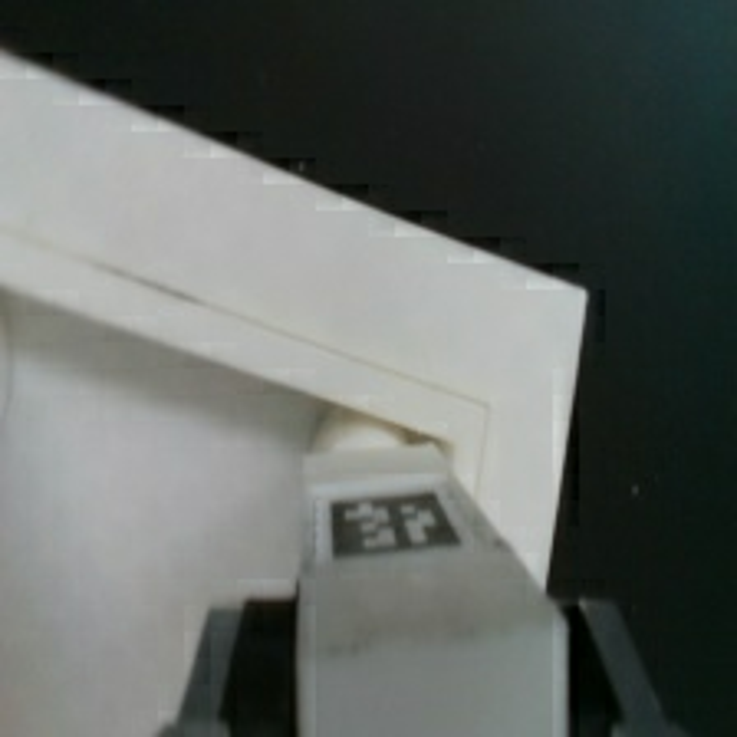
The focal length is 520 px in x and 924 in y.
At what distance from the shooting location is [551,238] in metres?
0.157

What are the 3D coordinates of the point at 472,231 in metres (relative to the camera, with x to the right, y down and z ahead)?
(0.029, -0.022, 0.155)

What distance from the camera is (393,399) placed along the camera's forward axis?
12.7 cm

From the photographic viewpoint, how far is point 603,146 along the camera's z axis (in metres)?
0.156

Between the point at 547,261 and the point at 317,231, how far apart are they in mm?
75

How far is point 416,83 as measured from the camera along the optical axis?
15.0cm

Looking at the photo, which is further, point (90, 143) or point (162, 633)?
point (162, 633)

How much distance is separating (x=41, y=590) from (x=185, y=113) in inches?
3.46

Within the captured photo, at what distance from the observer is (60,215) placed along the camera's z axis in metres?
0.118

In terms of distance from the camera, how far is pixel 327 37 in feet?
0.482

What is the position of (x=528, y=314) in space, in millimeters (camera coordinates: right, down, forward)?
(38, -7, 129)

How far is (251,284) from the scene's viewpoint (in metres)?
0.122

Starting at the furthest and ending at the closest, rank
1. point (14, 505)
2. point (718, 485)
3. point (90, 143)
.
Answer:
point (718, 485)
point (14, 505)
point (90, 143)

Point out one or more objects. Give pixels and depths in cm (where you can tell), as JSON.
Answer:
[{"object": "held leg", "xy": [396, 534]}, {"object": "square panel", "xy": [199, 297], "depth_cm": 12.2}]

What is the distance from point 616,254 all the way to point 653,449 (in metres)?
0.037

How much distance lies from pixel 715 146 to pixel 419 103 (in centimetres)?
9.2

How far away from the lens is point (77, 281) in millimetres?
119

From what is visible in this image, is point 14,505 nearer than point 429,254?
No
